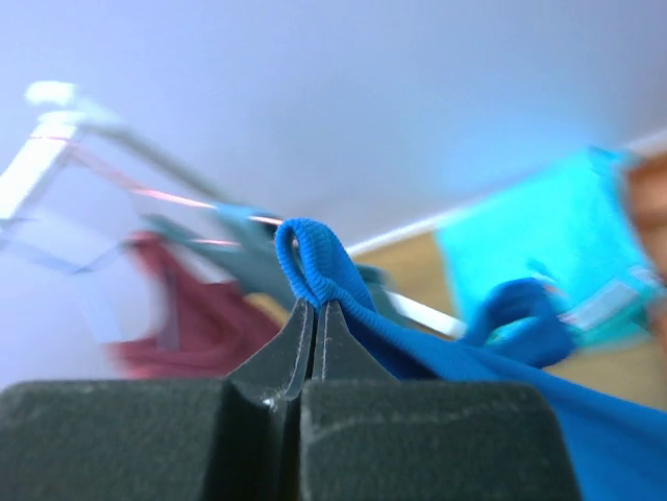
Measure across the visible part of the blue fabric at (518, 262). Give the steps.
Real span ≈ 25.3 cm
Edge pixels: (449, 276), (637, 240)
Span in the image = √((637 - 449)² + (276 - 240)²) = 191 px
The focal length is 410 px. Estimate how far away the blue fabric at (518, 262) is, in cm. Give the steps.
Depth = focal length × real span / span in the image = 410 × 25.3 / 191 = 54.3 cm
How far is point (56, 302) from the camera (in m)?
0.821
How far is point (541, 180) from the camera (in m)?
0.618
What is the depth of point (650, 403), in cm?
44.0
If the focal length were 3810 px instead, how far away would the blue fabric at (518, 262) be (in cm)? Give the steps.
Depth = focal length × real span / span in the image = 3810 × 25.3 / 191 = 504.7 cm
